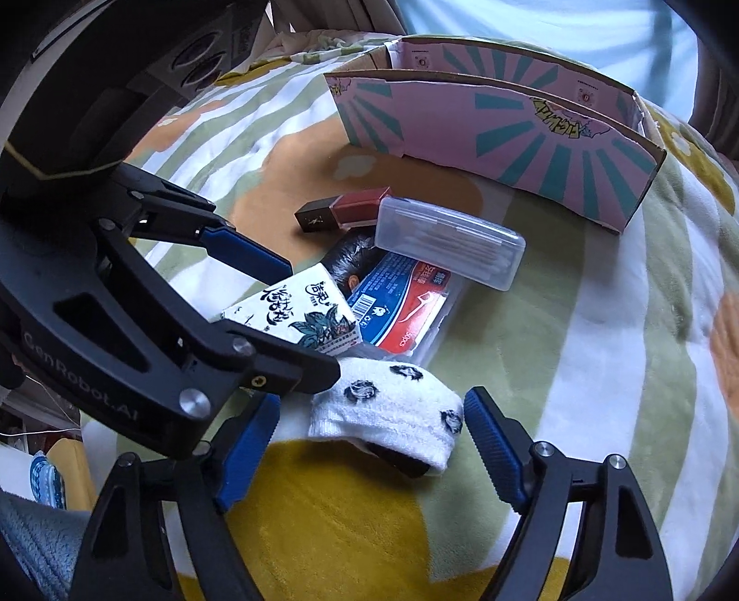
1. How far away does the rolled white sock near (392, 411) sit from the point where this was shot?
10.7 centimetres.
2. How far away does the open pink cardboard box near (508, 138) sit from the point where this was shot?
17.5 centimetres.
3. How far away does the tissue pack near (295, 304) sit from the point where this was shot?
13.0 centimetres.
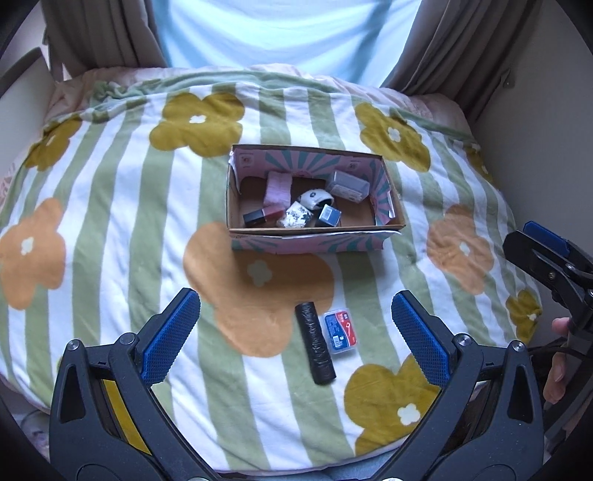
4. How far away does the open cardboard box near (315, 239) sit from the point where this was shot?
39.5 centimetres.
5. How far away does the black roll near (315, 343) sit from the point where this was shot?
34.9 centimetres.
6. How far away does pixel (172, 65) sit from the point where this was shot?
71.4 centimetres.
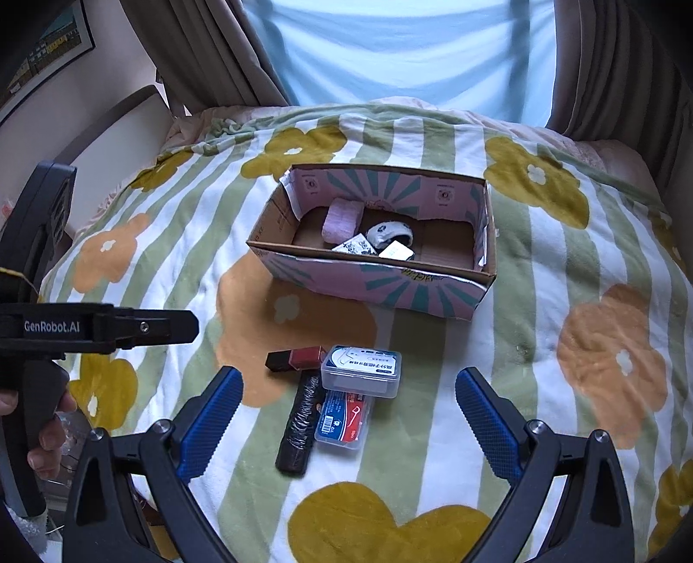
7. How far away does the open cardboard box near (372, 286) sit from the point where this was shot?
34.2 centimetres.
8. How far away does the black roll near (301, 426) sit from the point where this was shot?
27.9 centimetres.
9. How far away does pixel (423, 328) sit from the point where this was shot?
34.1 centimetres.
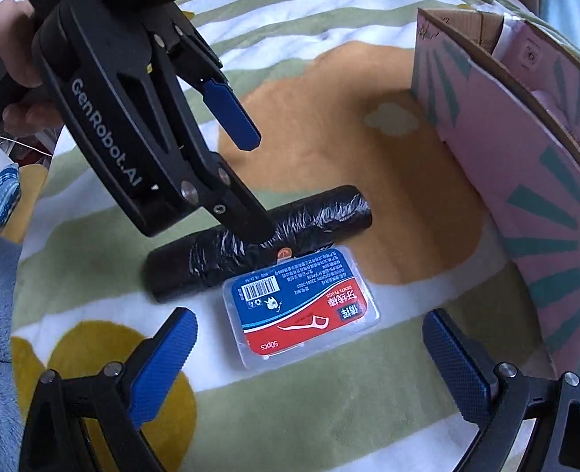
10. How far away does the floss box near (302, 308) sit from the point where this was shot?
13.8 centimetres.
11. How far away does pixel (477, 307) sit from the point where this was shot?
14.3 centimetres.
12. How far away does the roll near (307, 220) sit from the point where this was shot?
16.8 centimetres.
